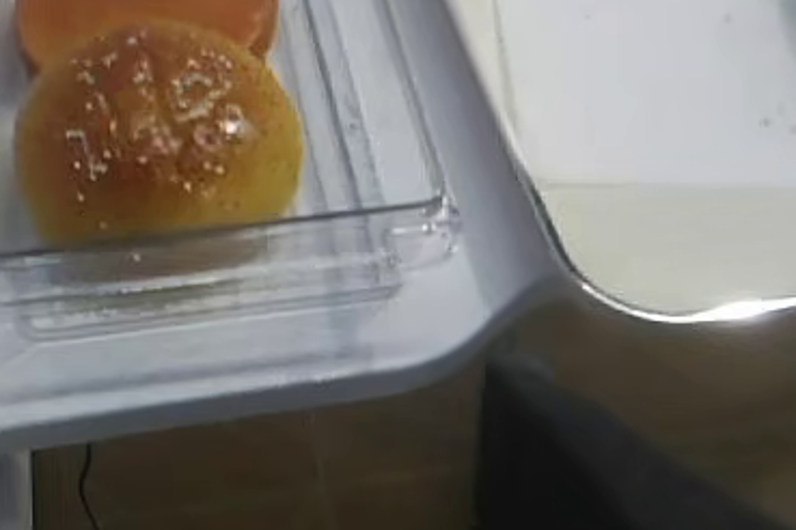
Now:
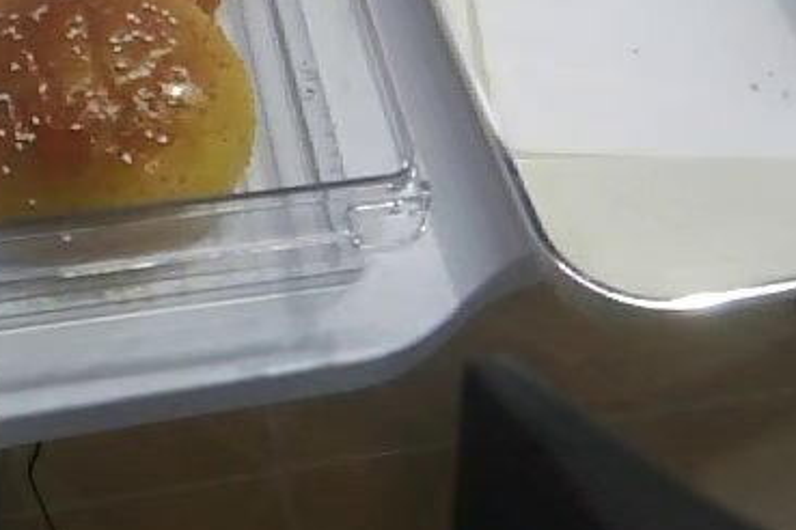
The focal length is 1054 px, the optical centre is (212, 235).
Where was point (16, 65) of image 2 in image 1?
[89, 105]
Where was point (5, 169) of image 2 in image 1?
[80, 196]
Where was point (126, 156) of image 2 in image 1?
[186, 185]
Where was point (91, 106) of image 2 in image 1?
[156, 141]
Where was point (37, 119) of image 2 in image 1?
[108, 153]
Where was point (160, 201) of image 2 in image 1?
[216, 225]
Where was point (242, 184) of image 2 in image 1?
[290, 209]
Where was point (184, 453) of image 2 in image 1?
[231, 473]
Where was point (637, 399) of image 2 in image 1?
[683, 426]
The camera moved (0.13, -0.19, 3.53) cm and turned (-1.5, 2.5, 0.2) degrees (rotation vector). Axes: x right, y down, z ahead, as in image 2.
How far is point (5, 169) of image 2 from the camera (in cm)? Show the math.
Same point in image 1: (80, 196)
Lens distortion: small
Without the rotation = (80, 196) rotated by (1.5, -2.5, -0.2) degrees = (33, 169)
Disparity in x = 33 − 5 = 28 px
Pixels from centre = 33 − 212 = -179 px
Depth = (focal length × move right − pixels from centre × move ahead) / disparity = (1054 × 0.13 − (-179) × 3.53) / 28 = (137.02 − (-631.87)) / 28 = 768.89 / 28 = 27.5 cm
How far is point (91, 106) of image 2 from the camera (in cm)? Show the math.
Same point in image 1: (156, 141)
Lens distortion: small
Without the rotation = (156, 141) rotated by (1.5, -2.5, -0.2) degrees = (109, 113)
Disparity in x = 109 − 91 = 18 px
Pixels from centre = 109 − 212 = -103 px
Depth = (focal length × move right − pixels from centre × move ahead) / disparity = (1054 × 0.13 − (-103) × 3.53) / 18 = (137.02 − (-363.59)) / 18 = 500.61 / 18 = 27.8 cm
